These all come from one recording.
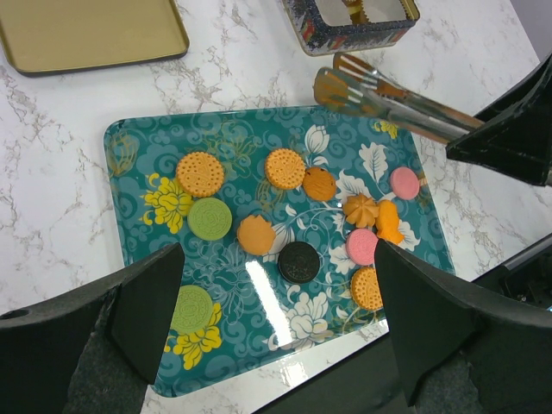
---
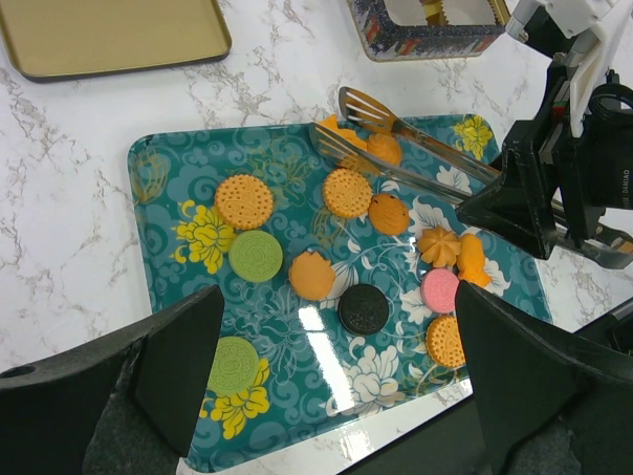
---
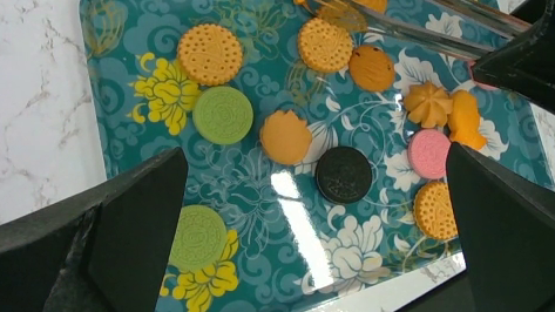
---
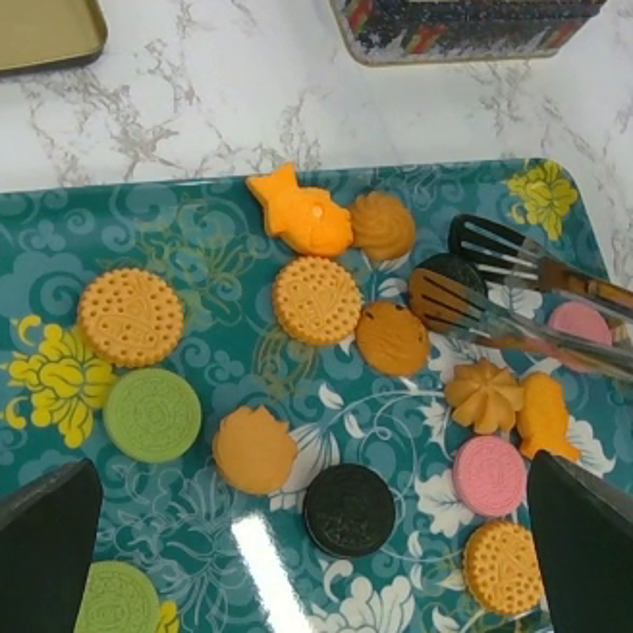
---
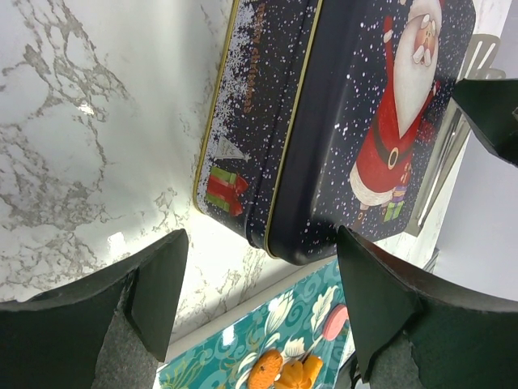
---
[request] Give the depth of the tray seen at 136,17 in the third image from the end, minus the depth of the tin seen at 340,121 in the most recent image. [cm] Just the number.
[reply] 22.1
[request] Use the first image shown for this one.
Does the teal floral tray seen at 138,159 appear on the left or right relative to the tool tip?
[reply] left
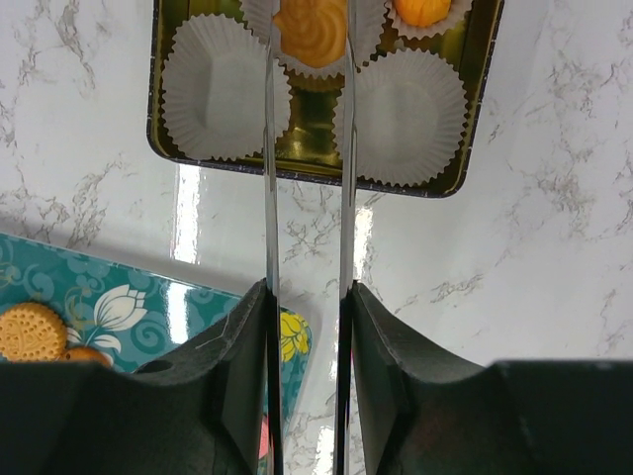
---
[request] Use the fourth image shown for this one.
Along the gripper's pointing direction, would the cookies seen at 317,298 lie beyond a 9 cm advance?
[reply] yes
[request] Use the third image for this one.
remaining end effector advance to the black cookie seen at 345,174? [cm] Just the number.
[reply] 10.4
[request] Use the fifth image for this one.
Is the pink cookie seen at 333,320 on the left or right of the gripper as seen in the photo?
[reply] right
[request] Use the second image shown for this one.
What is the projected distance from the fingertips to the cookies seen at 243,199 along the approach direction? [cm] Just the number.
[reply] 16.8
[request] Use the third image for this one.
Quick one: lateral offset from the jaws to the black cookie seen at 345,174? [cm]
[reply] 2.3 to the right
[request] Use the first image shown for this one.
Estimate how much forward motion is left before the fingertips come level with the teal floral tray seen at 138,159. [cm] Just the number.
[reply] 17.3
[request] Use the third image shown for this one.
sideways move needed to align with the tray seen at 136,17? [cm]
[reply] 13.5 to the left
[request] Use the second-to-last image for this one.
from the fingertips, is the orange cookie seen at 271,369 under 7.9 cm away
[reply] no
